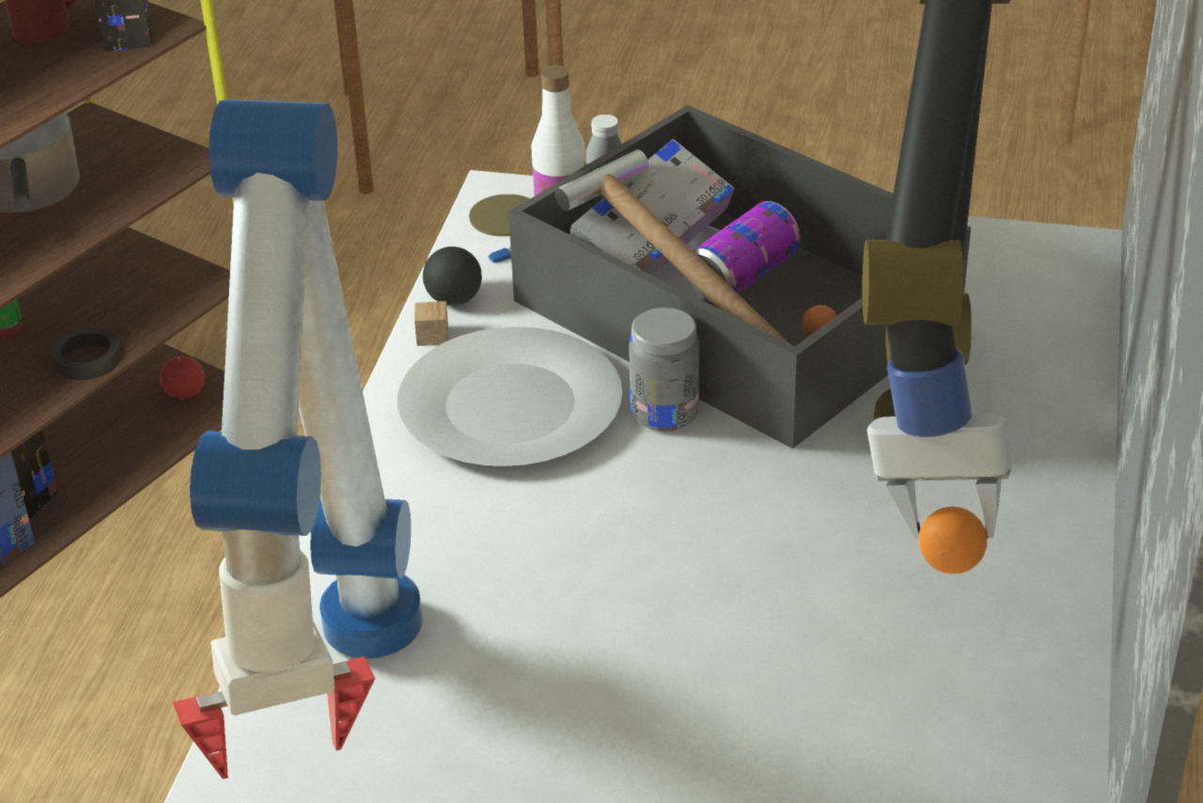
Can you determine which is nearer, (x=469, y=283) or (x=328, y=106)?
(x=328, y=106)

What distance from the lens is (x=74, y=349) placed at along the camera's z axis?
3.222 metres

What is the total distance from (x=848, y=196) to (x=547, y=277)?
0.349 metres

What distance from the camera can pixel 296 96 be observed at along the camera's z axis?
4.296m

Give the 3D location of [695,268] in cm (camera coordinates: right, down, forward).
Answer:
(9.9, -14.0, 217.5)

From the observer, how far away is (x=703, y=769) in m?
1.785

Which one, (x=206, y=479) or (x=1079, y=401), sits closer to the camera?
(x=206, y=479)

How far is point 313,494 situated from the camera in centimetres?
149.4

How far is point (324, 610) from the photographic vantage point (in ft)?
6.239

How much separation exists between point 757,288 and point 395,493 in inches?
20.18

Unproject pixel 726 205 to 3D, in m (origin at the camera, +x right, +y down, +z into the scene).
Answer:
(0.140, -0.220, 2.325)

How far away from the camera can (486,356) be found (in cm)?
224.3

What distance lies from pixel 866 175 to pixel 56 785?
1966 millimetres

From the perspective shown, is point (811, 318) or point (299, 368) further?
point (811, 318)

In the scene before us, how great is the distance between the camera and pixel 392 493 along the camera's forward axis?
2.082 m

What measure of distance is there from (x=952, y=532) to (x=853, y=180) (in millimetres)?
618

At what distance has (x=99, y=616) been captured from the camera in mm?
3094
